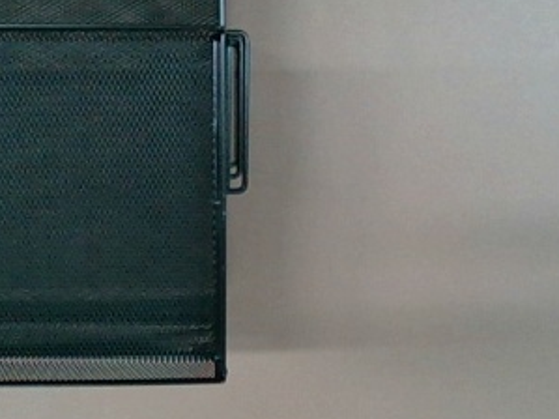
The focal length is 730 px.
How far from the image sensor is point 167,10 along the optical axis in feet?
1.682

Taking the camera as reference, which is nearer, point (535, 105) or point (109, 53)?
point (109, 53)

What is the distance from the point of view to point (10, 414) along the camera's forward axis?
0.557 meters

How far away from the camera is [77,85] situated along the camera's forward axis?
51.2 cm

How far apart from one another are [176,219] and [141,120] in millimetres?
78

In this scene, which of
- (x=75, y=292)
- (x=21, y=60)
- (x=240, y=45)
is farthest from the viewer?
(x=75, y=292)

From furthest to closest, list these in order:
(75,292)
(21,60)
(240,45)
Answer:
1. (75,292)
2. (21,60)
3. (240,45)

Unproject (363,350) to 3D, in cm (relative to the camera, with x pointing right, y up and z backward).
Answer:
(6.4, -11.0, -57.1)

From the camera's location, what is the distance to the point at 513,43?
0.539 metres

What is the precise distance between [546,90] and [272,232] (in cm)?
22.8

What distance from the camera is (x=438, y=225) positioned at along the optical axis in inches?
21.99

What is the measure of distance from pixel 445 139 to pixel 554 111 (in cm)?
8.3

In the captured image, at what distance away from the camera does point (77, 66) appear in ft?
1.675

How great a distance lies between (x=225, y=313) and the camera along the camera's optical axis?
0.425m

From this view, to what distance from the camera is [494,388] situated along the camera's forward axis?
0.585 metres

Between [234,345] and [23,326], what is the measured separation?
16.1cm

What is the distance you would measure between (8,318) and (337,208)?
0.849 ft

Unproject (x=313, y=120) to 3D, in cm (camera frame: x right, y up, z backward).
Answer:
(2.4, 6.6, -53.7)

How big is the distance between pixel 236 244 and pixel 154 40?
0.609 ft

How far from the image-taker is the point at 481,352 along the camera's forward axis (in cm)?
57.9

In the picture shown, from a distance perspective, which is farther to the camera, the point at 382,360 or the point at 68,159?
the point at 382,360

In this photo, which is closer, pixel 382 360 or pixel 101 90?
pixel 101 90

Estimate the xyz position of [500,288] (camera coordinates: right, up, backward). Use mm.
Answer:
(169, -61, -571)
